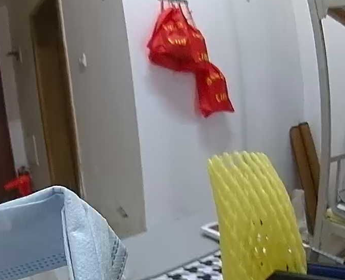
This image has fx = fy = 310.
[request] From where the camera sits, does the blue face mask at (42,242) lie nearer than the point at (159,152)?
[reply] Yes.
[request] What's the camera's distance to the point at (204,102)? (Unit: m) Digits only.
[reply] 1.65
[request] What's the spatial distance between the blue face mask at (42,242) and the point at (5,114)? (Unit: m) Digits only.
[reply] 3.79
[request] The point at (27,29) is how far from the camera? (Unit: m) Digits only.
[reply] 2.71
